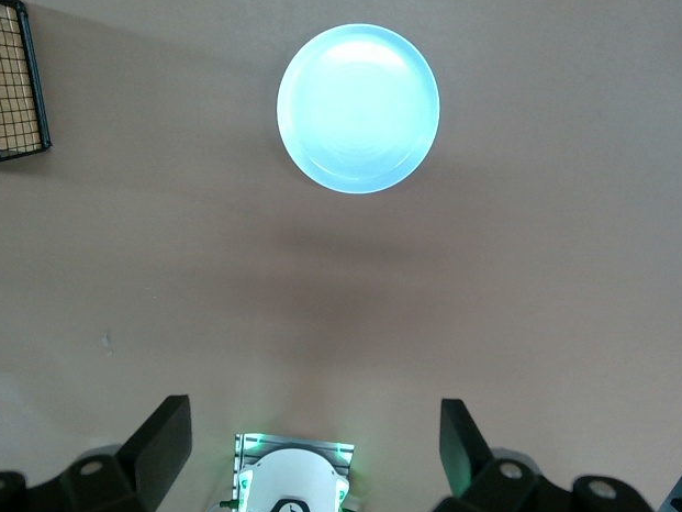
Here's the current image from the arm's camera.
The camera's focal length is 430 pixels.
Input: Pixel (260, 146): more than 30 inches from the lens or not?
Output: No.
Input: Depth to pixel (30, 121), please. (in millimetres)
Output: About 491 millimetres.
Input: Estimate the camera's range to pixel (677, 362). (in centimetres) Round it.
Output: About 63 centimetres.
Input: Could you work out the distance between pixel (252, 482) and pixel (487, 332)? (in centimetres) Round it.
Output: About 44 centimetres.
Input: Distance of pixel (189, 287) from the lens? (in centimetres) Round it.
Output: About 59 centimetres.
